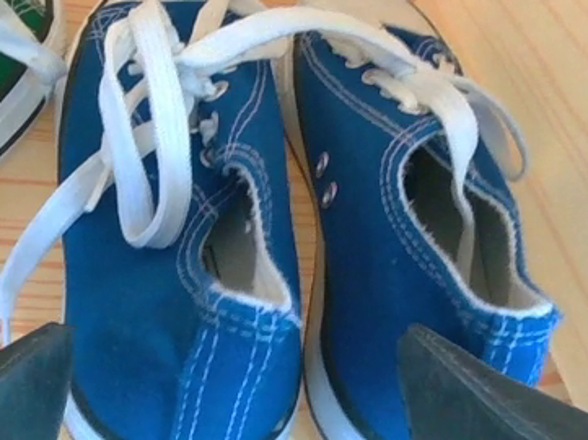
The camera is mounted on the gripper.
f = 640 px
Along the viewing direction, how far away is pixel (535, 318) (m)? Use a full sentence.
Seen from the camera, pixel (535, 318) lies at a depth of 0.130 metres.
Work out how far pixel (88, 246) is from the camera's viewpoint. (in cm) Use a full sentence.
Pixel (88, 246) sits 17.4 centimetres from the camera.
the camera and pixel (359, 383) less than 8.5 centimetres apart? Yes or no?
No
